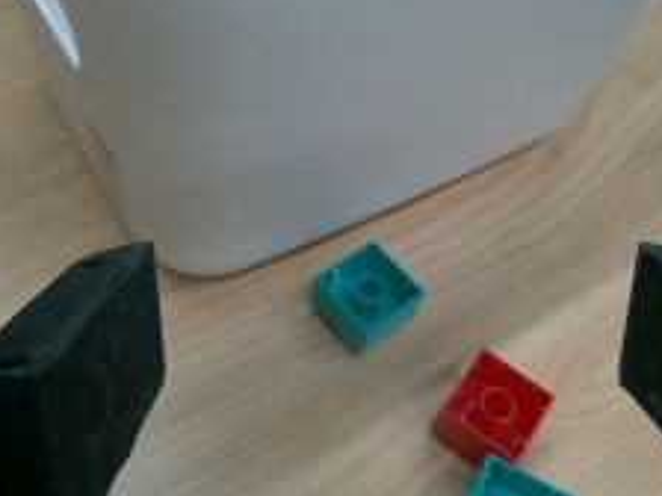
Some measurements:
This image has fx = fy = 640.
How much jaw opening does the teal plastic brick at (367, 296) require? Approximately 0.037m.
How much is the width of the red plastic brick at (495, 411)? 0.031m, roughly.
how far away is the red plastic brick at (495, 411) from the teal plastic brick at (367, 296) I'd say 0.065m.
